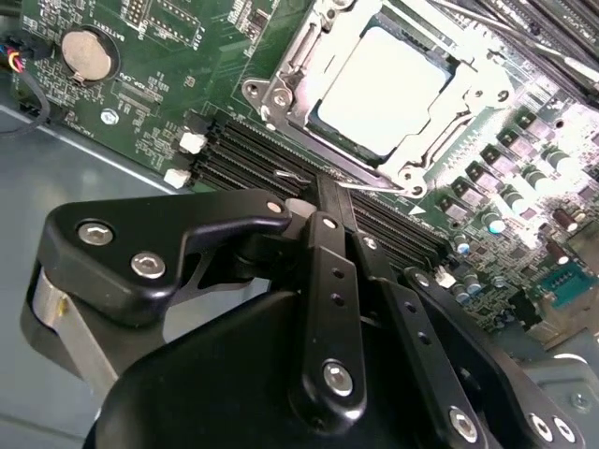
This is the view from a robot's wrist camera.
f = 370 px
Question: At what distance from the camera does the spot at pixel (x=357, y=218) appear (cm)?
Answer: Its depth is about 20 cm.

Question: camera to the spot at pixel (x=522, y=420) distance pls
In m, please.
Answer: Roughly 0.08 m.

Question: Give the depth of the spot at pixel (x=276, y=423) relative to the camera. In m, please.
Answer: Roughly 0.06 m from the viewpoint.

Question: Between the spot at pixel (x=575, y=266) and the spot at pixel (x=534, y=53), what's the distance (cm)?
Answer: About 12 cm, straight-line.

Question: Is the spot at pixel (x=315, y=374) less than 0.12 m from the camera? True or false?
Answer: true

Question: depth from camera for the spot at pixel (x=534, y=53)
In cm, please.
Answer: It's about 15 cm away.

